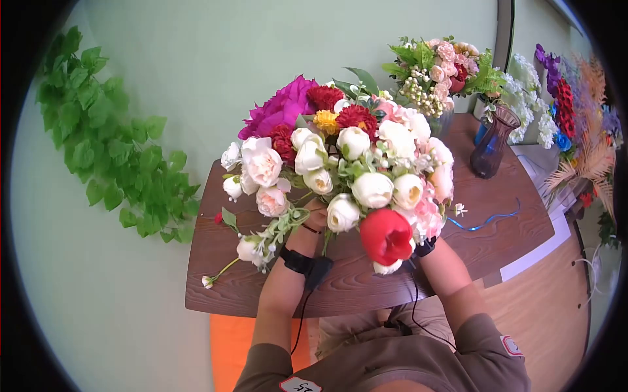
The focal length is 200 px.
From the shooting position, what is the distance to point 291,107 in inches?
8.08

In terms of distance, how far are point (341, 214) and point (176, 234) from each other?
0.779m

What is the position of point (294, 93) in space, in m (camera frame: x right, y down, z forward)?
(-0.031, -0.115, 0.205)

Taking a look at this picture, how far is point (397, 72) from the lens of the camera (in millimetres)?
352

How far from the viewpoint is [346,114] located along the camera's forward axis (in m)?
0.167

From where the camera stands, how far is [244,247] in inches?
7.19

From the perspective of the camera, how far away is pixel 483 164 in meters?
0.449

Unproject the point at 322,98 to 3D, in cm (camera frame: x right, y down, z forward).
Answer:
(0.1, -10.1, 19.4)

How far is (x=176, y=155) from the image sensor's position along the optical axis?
1.914ft

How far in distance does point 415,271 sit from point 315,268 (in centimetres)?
19.6

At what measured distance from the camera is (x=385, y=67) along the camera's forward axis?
0.332 m

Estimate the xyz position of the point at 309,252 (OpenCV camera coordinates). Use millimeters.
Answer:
(-23, 107, 370)

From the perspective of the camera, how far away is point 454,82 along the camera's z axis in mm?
307

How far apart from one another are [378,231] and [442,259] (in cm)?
25.7

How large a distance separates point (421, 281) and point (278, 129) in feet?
1.255

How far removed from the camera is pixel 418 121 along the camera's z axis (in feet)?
0.560
